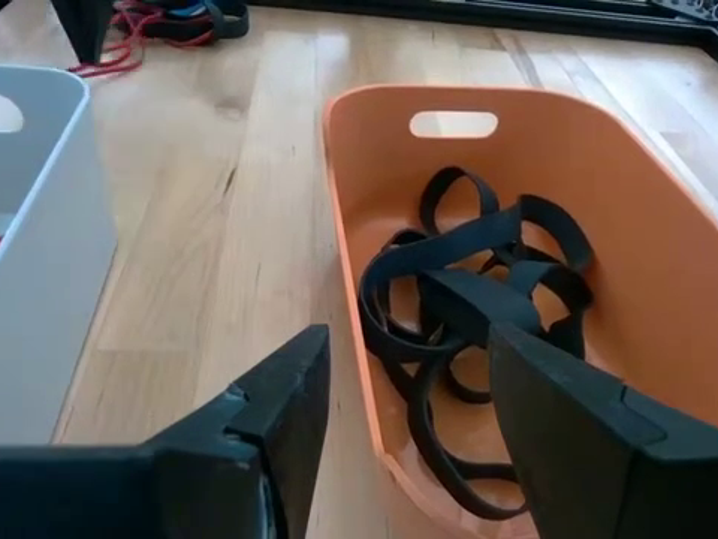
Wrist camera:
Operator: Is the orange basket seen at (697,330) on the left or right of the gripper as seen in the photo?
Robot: right
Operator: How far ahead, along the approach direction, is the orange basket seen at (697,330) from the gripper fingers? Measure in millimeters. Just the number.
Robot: 72
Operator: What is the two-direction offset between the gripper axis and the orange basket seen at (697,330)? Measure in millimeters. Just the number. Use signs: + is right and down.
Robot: 122, 33
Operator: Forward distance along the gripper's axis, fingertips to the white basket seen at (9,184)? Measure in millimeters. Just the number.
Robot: 144
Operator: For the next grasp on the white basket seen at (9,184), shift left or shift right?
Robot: left
